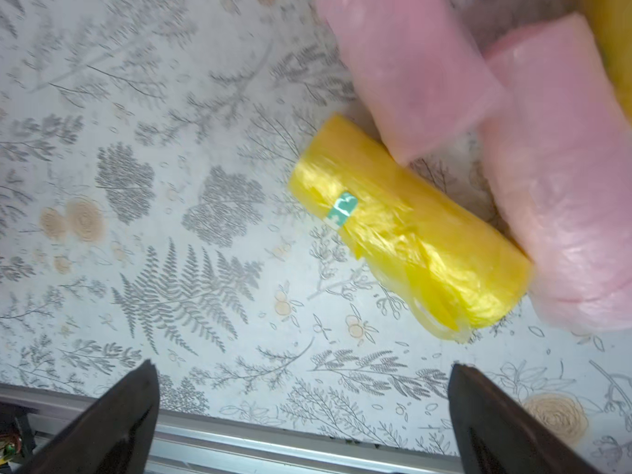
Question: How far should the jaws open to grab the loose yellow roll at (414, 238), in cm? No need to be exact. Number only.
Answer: 6

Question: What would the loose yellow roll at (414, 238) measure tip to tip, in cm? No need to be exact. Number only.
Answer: 13

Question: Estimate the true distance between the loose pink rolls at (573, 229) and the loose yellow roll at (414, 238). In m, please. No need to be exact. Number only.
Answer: 0.07

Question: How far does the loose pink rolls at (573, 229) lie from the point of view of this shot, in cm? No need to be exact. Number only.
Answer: 15

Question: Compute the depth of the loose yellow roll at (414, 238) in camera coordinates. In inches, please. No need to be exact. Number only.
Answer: 6

